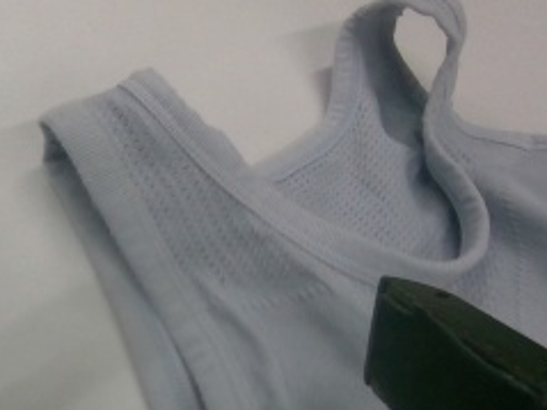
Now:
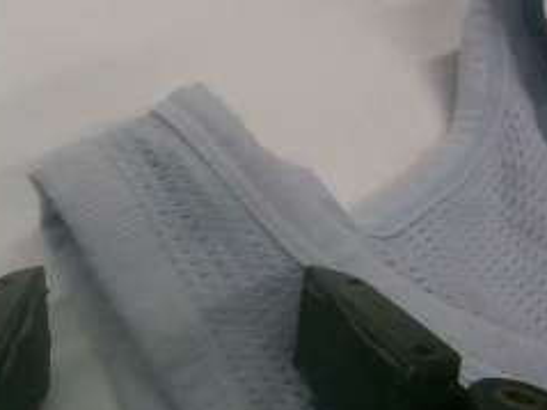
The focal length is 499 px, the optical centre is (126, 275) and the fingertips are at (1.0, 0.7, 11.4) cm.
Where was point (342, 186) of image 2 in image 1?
[247, 148]
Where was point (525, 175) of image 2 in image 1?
[366, 148]
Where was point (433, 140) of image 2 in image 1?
[313, 124]
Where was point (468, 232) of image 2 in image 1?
[329, 183]
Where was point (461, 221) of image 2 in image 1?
[324, 176]
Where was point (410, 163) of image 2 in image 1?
[297, 142]
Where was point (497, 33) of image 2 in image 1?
[357, 53]
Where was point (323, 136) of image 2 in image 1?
[237, 120]
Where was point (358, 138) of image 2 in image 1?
[261, 123]
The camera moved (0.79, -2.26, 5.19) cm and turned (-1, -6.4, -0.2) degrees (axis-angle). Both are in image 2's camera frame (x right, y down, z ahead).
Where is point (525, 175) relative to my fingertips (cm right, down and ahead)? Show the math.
In image 1: (366, 148)
Lens distortion: small
Corrected for the turn = (366, 148) rotated by (1, 6.4, 0.2) degrees = (441, 131)
Disparity in x = 441 - 525 = -84 px
Pixels from centre = 441 - 126 = 315 px
Depth = (focal length * move right - pixels from centre * move ahead) / disparity = (499 * 0.79 - 315 * 5.19) / (-84) = (394.21 - 1634.85) / (-84) = -1240.64 / (-84) = 14.8 cm
Right of the camera: about 12.0 cm
Down from the camera: about -3.0 cm
From the fingertips = (right, down, depth) - fingertips = (12.0, -3.0, 14.8) - (1.0, 0.7, 11.4) = (11.0, -3.7, 3.4) cm
Between the fingers? no
